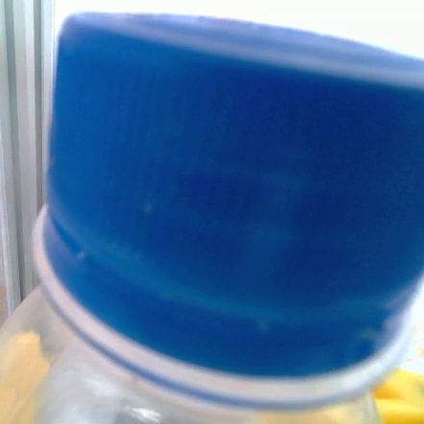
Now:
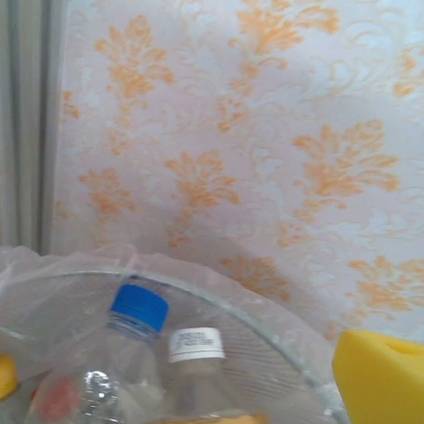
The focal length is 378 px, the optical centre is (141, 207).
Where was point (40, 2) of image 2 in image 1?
[35, 176]
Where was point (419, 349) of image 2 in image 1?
on the gripper
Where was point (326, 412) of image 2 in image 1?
out of view
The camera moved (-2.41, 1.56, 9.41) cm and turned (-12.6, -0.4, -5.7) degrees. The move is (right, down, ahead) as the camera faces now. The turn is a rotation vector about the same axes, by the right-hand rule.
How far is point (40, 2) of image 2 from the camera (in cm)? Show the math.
Match in image 1: (35, 176)
Lens distortion: small
Corrected for the turn = (35, 176) rotated by (12.6, 0.4, 5.7) degrees = (41, 79)
Shift in y = 79 - 2 = 77 px
Pixels from centre = 79 - 207 = -128 px
Depth = (focal length * move down - pixels from centre * move ahead) / shift = (378 * 1.56 - (-128) * 9.41) / 77 = (589.68 - (-1204.48)) / 77 = 1794.16 / 77 = 23.3 cm
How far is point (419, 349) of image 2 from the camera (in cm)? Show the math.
Match in image 1: it moves with the camera, so can't triangulate
Estimated depth ~ 7.8 cm
